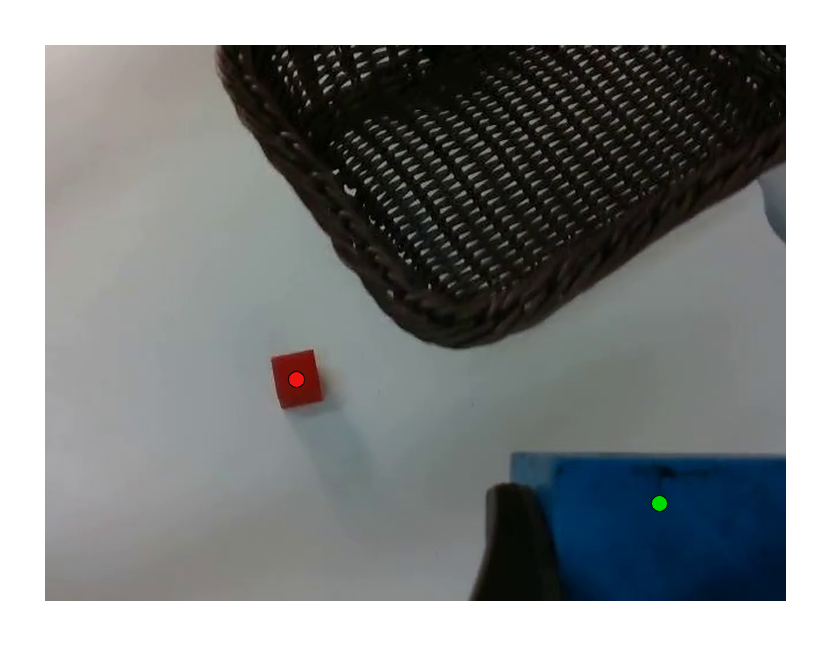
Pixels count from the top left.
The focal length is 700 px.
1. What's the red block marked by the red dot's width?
3.0 centimeters
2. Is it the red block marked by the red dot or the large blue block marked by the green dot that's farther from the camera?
the red block
